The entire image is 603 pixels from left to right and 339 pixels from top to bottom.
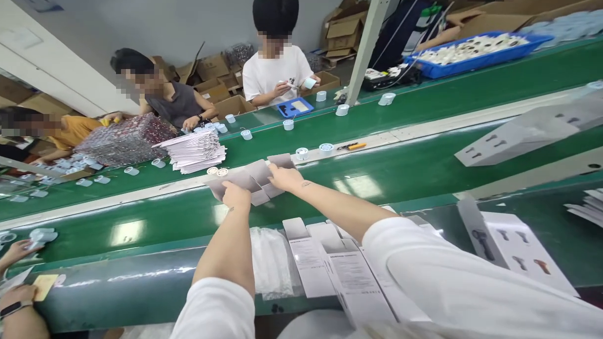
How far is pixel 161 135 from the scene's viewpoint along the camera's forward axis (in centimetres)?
80.3

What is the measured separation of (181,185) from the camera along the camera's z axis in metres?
0.680

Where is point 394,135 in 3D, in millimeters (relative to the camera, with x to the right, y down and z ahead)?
(380, -195, 848)

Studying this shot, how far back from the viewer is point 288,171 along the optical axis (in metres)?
0.456

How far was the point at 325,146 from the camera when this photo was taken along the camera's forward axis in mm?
747

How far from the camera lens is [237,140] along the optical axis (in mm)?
881

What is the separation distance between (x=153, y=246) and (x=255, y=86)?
130.6 centimetres

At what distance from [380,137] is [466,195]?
0.383 meters

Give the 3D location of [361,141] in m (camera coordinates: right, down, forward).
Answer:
(0.249, -0.166, 0.817)

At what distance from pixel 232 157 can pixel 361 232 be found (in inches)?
32.47

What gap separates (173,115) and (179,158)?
0.654 m

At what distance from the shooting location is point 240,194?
39.4 cm

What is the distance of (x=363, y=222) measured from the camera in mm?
303

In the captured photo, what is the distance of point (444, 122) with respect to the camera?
87.8cm

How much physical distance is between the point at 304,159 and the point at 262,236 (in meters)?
0.462

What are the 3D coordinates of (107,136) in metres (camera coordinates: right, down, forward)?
(-1.142, -0.271, 0.641)

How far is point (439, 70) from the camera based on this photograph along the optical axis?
102.3cm
